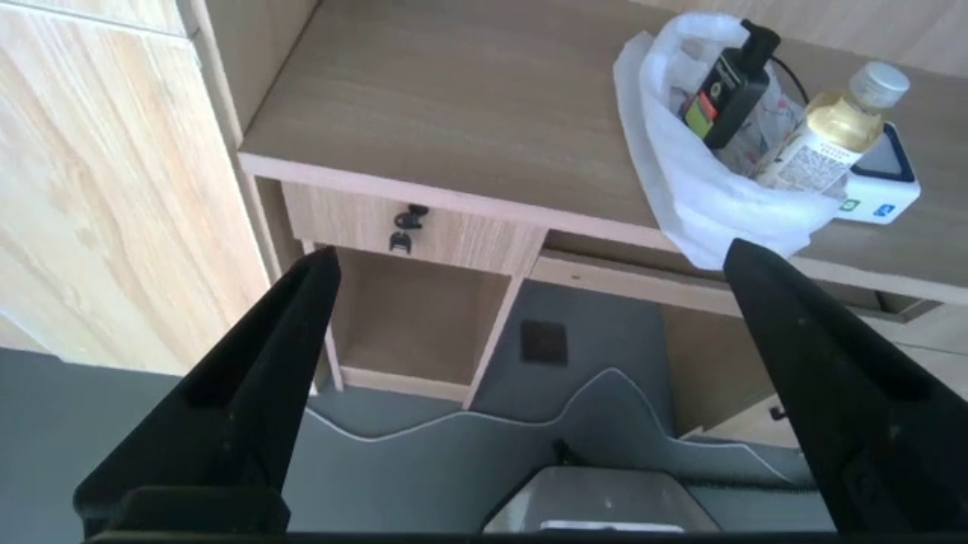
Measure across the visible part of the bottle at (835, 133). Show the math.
Physical size ≈ 6.4 cm
Edges: (806, 108), (862, 155)
Size in the image = √((862 − 806)² + (155 − 108)²) = 73 px
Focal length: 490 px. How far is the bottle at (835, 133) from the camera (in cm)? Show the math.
Distance = focal length × physical size ÷ size in the image = 490 × 6.4 ÷ 73 = 43.0 cm
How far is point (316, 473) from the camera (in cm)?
100.3
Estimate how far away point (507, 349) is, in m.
1.20
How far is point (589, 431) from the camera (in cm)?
110.4
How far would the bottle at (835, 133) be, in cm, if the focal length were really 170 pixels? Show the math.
Distance = focal length × physical size ÷ size in the image = 170 × 6.4 ÷ 73 = 14.9 cm
